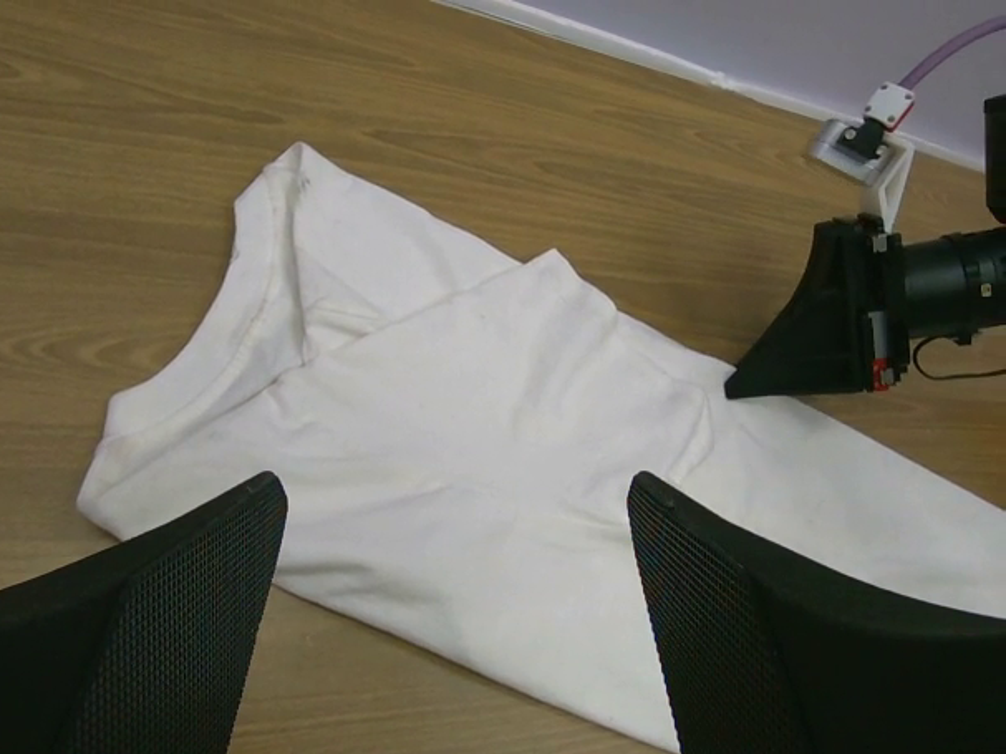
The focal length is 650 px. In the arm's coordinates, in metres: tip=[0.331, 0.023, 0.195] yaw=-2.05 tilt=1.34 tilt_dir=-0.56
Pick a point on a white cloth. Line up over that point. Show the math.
White cloth: pixel (454, 406)
Where the gripper would land: (333, 601)
Gap right in the image: about 0.054 m
Gap up in the image: about 0.106 m
Image right, in the arm's axes = (cos(yaw), sin(yaw)) = (cos(-2.05), sin(-2.05)) = (-0.461, -0.887)
Image up, in the arm's axes = (-sin(yaw), cos(yaw)) = (0.887, -0.461)
Move = gap right * image right + gap up * image up = 0.054 * (-0.461, -0.887) + 0.106 * (0.887, -0.461) = (0.069, -0.097) m
Goal = tip + move = (0.331, 0.023) + (0.069, -0.097) = (0.400, -0.074) m
Length of the move = sqrt(0.069^2 + (-0.097)^2) = 0.119 m
Lined up before moving (within 0.02 m)? 0.119 >= 0.02, so no
